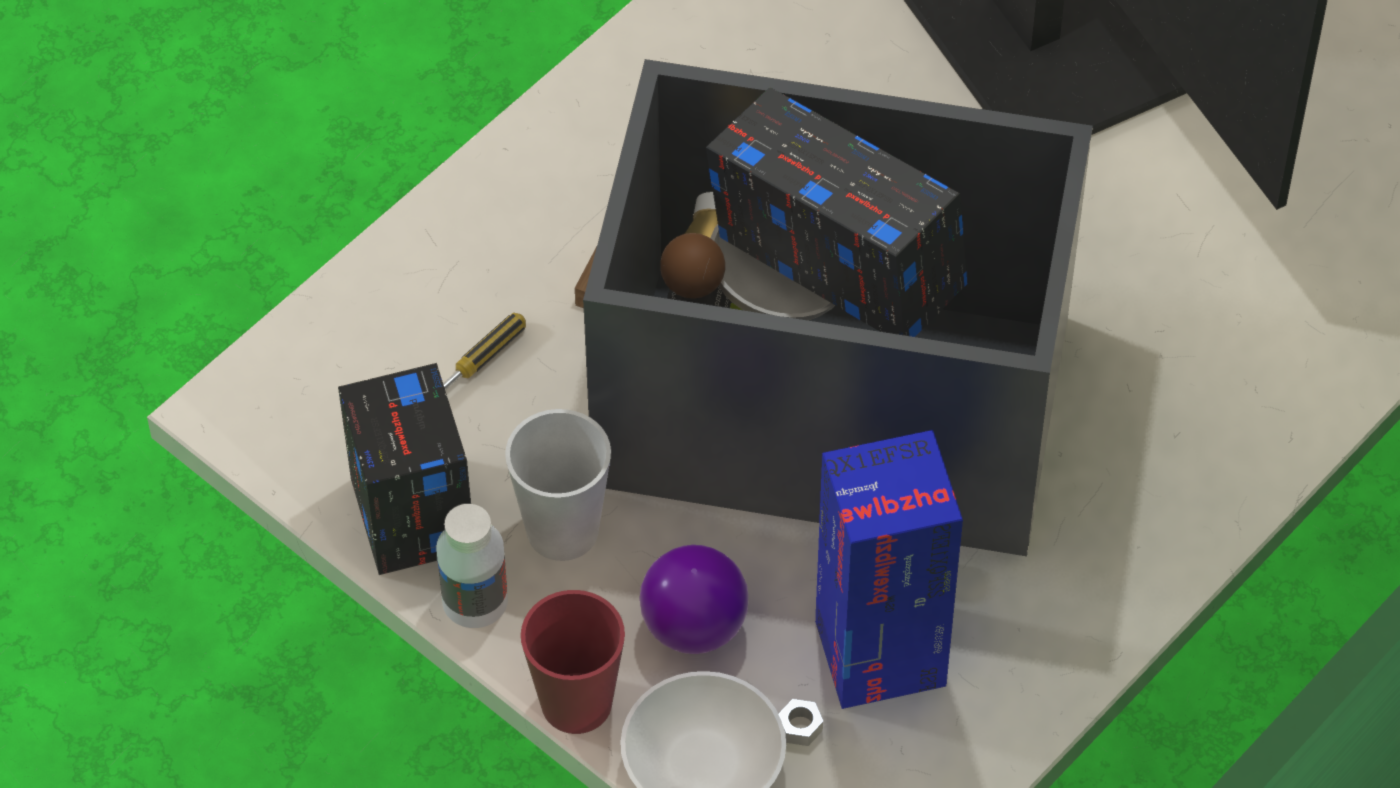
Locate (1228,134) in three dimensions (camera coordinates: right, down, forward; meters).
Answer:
(0.362, -0.178, 2.714)

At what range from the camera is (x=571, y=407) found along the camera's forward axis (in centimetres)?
274.3

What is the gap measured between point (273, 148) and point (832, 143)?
1343mm

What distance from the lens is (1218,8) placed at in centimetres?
264.7

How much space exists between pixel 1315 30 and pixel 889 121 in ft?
0.940

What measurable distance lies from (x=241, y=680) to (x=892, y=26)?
93.0cm

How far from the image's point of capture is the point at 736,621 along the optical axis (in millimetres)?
2595

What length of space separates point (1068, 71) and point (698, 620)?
56.5 centimetres

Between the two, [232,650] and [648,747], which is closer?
[648,747]

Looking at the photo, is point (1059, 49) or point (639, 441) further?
point (1059, 49)

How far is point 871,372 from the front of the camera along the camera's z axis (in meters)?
2.529

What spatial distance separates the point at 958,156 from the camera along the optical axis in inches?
103.83

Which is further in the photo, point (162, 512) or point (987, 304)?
point (162, 512)

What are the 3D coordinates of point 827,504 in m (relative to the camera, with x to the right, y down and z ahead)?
(0.080, 0.070, 2.495)

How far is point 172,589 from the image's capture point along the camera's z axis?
3527 millimetres

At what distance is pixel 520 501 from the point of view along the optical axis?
2623mm

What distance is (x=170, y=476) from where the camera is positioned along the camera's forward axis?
11.790 feet
